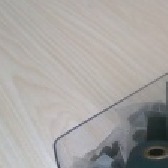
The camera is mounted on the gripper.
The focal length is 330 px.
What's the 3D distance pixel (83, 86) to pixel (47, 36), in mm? 103 mm
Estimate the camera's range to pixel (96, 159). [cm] 23.0 cm
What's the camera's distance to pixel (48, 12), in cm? 46.8 cm
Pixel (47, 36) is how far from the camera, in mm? 424 mm
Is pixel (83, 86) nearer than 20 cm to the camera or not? nope
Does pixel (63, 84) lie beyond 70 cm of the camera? nope
